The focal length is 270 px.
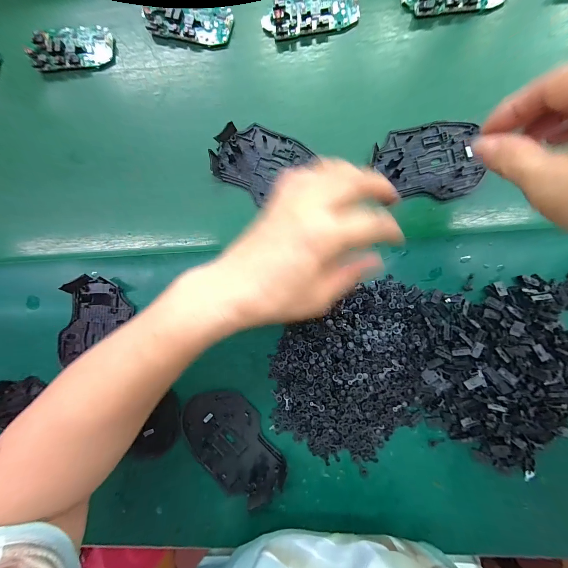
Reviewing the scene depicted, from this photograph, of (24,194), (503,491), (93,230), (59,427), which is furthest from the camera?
(93,230)

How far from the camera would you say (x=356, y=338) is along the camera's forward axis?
23.4cm

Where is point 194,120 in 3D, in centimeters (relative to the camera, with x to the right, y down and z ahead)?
(-10.0, -18.4, 30.0)

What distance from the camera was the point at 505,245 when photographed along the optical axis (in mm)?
250

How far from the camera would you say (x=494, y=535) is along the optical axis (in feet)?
0.831

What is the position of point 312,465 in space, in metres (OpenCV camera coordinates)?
(0.027, 0.176, 0.260)

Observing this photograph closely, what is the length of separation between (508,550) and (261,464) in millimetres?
245

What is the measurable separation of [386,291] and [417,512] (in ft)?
0.699

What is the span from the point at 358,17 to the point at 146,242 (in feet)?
1.051

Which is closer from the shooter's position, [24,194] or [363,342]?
[363,342]

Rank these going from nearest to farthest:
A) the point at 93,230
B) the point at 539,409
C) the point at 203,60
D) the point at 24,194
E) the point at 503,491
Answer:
the point at 539,409, the point at 503,491, the point at 203,60, the point at 24,194, the point at 93,230

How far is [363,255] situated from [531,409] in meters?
0.193

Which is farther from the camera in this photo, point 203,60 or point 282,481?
point 203,60

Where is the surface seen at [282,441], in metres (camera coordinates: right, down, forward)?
(-0.001, 0.154, 0.262)

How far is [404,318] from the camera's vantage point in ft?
0.798

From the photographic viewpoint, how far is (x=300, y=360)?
0.820ft

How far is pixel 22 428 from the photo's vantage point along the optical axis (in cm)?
16.8

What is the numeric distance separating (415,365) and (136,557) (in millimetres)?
793

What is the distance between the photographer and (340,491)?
0.259 m

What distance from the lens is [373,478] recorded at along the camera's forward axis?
25.5 centimetres

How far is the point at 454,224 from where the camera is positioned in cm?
26.3

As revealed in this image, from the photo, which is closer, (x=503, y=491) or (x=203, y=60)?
(x=503, y=491)

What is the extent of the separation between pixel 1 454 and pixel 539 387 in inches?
15.18
